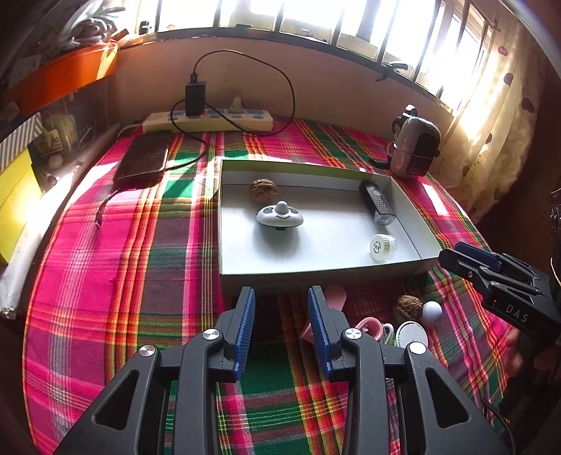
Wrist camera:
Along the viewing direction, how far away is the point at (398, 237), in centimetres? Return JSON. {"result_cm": 25.2}
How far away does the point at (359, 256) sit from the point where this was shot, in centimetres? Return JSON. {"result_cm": 21.6}
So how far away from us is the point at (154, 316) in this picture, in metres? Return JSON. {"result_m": 0.138}
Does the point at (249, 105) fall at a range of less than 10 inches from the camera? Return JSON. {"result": false}
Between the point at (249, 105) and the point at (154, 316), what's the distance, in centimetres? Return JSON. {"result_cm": 49.0}
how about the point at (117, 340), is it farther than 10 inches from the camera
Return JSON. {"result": false}
